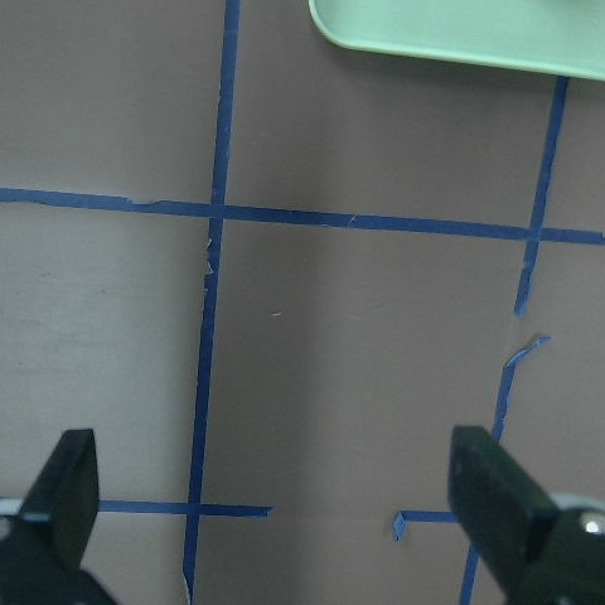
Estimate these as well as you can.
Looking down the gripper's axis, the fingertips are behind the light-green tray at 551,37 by 29.8 cm.
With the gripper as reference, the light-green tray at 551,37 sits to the right.
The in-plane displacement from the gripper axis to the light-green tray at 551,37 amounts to 20.7 cm to the right and 16.7 cm up.
